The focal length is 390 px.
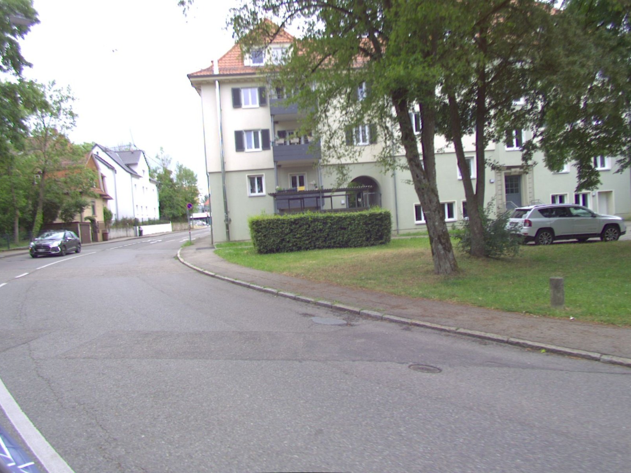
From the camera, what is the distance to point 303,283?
10894 mm

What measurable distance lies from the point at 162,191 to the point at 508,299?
74.7 metres

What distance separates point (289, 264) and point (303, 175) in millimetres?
13417

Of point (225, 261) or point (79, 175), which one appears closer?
point (225, 261)

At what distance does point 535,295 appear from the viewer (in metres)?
7.80

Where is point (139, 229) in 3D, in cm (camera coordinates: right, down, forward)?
(-2412, -93, 5313)

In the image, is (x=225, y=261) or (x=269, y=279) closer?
(x=269, y=279)

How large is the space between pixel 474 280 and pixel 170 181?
236 feet

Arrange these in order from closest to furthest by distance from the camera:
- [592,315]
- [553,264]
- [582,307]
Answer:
[592,315] < [582,307] < [553,264]

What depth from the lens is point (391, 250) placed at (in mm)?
16749

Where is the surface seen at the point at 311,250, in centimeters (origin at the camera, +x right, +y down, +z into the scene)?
(-18, 62, 1794)

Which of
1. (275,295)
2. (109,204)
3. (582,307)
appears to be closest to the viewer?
(582,307)

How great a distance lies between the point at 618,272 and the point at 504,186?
1776 centimetres

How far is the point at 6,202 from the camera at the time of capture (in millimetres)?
34530

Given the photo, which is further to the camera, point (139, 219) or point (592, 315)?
point (139, 219)

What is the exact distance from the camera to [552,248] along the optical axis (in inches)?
562

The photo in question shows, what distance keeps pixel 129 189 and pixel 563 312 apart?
5719 cm

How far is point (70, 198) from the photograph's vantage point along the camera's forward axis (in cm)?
3595

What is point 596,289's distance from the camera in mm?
7867

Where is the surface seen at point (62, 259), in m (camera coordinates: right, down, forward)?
(-14.43, 1.27, 22.08)

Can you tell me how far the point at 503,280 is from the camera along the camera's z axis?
9.58 metres

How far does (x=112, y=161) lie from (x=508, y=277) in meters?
56.6

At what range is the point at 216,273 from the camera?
13855mm
